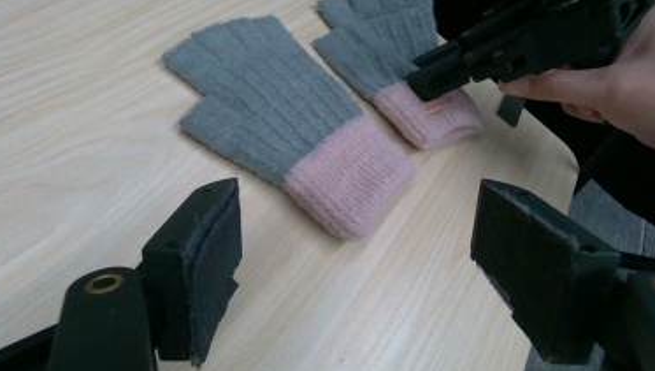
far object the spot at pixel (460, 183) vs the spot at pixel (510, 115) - the spot at pixel (510, 115)
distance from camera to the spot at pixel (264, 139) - 21.1 centimeters
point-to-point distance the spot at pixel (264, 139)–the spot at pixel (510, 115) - 23.7 centimeters
